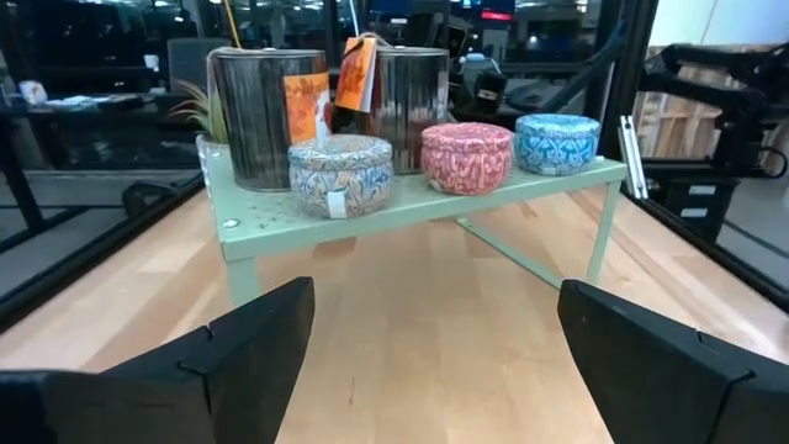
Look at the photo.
(1) By how much, and which way, is the round patterned candle tin near column 340, row 164 off to the side of the gripper?
Solution: Left: 4.1 cm.
(2) Determine the vertical component, in the gripper camera image, of the round patterned candle tin near column 340, row 164's offset from the gripper's pointing line.
Solution: Up: 1.3 cm.
